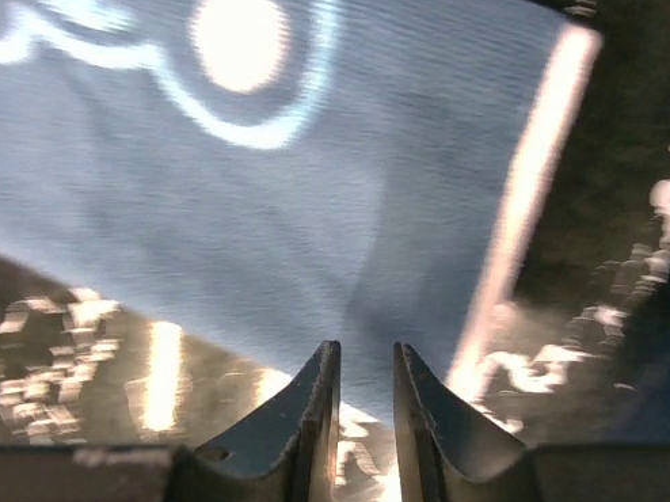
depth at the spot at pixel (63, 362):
268 mm.
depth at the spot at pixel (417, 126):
150 mm.
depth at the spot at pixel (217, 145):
175 mm.
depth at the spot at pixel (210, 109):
170 mm.
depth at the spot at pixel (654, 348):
144 mm.
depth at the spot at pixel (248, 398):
222 mm.
